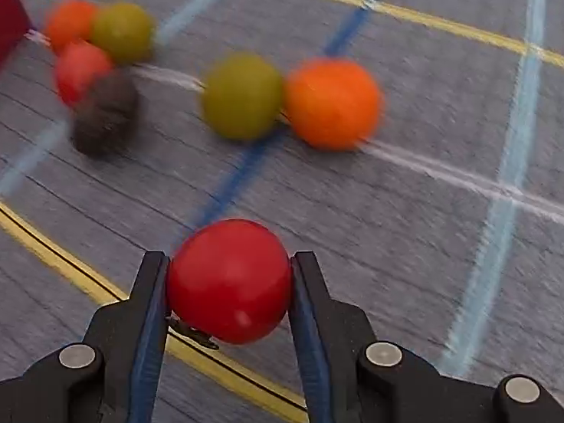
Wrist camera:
Operator: the red fruit how wide
[mm]
Robot: 30 mm
Operator: How far away from the viewer does the red fruit sit? [mm]
Robot: 105 mm
